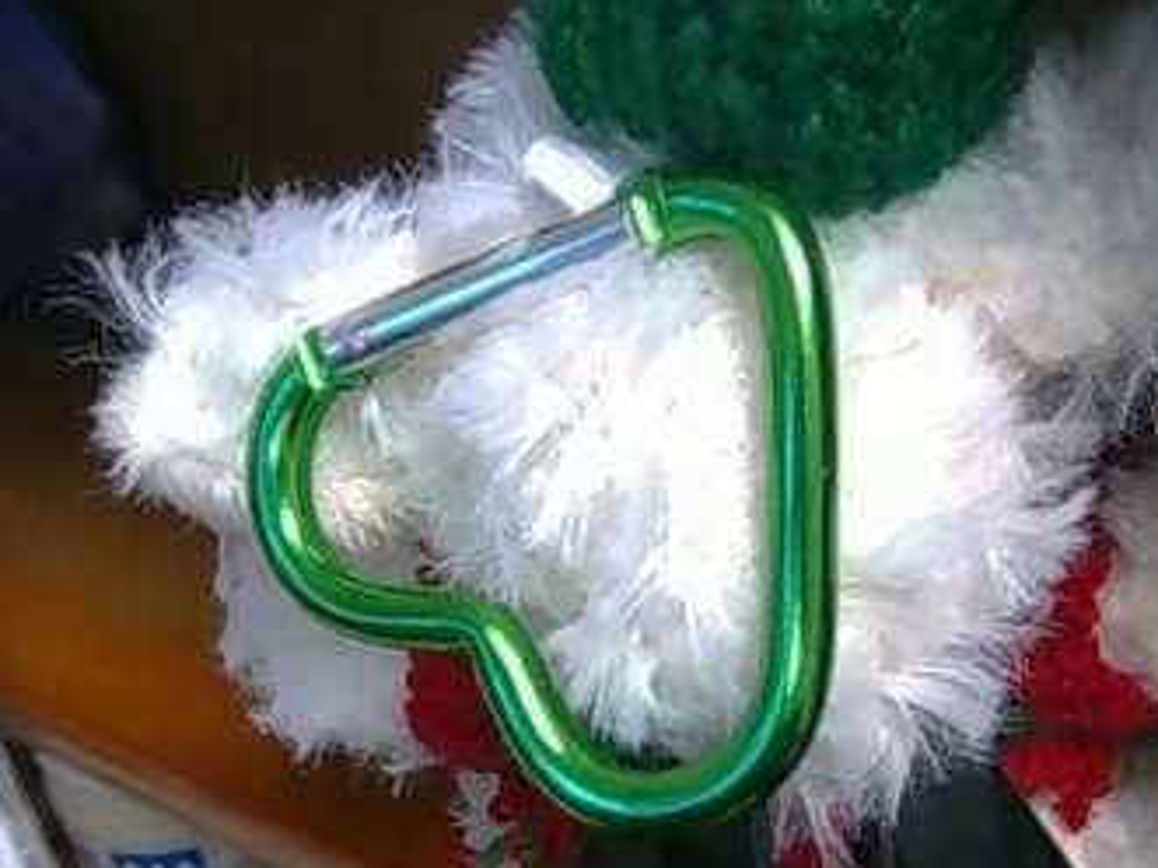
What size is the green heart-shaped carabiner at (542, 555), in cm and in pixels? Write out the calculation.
Physical size: about 3.5 cm
Endpoints: (542, 236), (542, 785)
Size in the image = 785 - 236 = 549 px
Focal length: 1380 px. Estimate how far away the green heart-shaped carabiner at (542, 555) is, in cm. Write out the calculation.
Depth = focal length * physical size / size in the image = 1380 * 3.5 / 549 = 8.8 cm
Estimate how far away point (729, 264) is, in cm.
8.6
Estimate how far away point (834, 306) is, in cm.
8.6
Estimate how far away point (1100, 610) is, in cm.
10.5
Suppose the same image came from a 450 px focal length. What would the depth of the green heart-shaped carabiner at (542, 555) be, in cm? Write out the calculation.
Depth = focal length * physical size / size in the image = 450 * 3.5 / 549 = 2.9 cm
